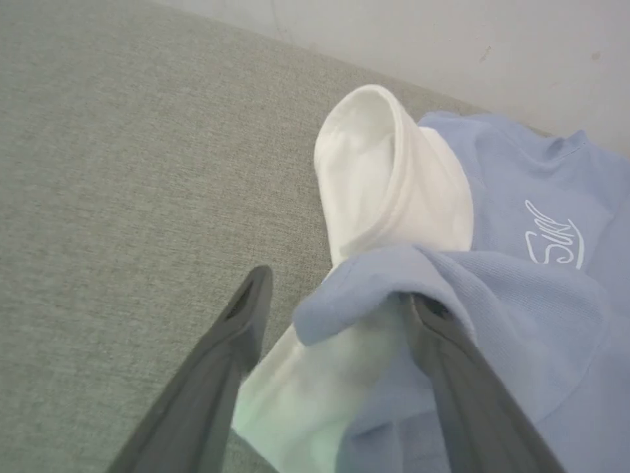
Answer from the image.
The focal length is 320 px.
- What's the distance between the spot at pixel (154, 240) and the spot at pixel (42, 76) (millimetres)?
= 148
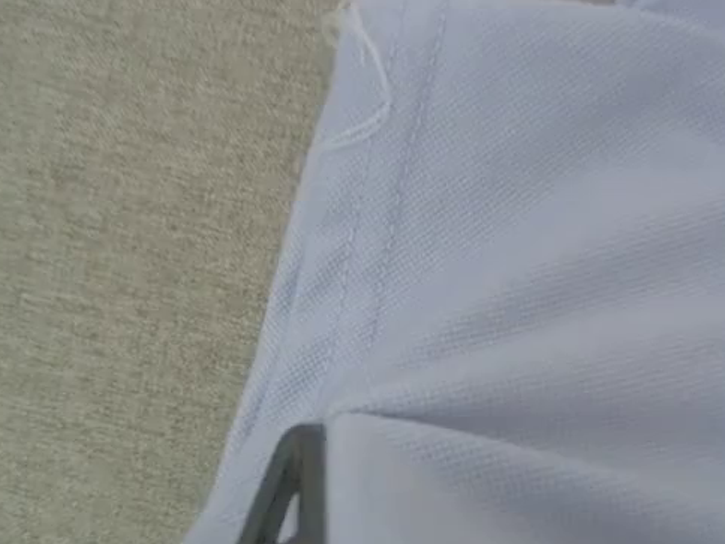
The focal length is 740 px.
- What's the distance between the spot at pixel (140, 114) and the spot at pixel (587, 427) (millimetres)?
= 106
